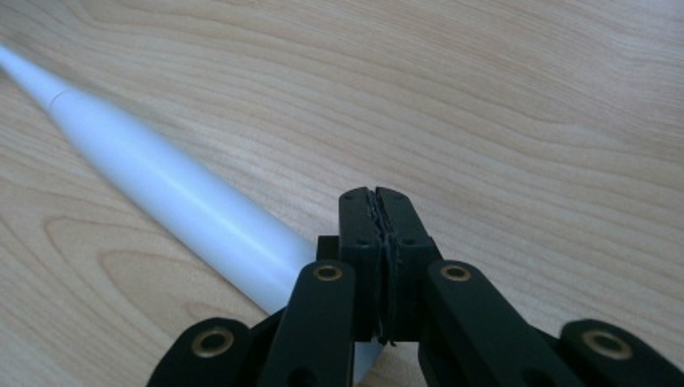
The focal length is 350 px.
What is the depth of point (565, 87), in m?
0.15
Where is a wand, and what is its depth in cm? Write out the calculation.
Position in the image: (175, 194)
Endpoints: (127, 194), (170, 142)
Apparent size = sqrt((170 - 127)^2 + (194 - 142)^2) = 67 px
True size: about 2.6 cm
Depth = focal length * true size / apparent size = 350 * 2.6 / 67 = 13.6 cm
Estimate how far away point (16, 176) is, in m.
0.14
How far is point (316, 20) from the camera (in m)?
0.17
